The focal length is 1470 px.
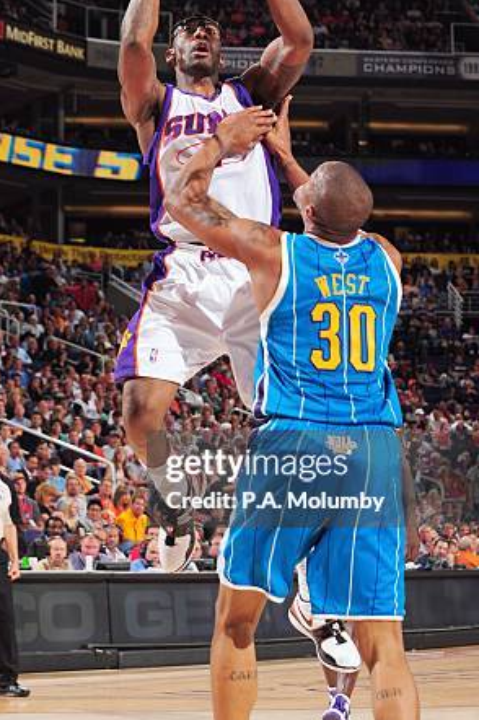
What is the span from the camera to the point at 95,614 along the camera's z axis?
13262 mm

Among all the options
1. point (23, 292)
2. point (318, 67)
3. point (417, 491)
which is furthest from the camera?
point (318, 67)

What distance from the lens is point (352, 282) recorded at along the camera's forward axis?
4.87 metres

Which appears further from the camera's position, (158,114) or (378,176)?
(378,176)

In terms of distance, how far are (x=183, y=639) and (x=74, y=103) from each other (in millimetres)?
22564

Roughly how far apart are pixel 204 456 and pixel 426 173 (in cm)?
2162

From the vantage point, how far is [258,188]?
21.0ft

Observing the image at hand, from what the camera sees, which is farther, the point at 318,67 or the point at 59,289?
the point at 318,67

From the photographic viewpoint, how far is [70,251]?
31.2 meters

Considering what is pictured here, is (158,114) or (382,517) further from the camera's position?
(158,114)

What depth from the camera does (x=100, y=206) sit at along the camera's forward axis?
35927 mm

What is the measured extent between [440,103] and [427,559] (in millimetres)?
23087

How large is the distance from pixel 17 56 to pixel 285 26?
24.9 metres

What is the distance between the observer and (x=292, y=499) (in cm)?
468

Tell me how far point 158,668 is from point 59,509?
2.36 m

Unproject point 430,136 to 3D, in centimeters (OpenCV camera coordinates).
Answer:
(507, -593, 3895)

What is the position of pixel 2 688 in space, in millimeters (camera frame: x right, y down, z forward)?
(-1671, 2313, 10453)

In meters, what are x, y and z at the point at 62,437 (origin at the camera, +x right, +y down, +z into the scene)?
(-2.15, 0.94, 17.97)

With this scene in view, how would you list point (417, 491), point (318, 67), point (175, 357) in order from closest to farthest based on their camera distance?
point (175, 357) < point (417, 491) < point (318, 67)

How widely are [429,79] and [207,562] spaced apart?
2245 cm

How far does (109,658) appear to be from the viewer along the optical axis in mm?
13166

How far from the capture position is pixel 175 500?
6.81m

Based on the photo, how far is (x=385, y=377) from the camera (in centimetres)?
502
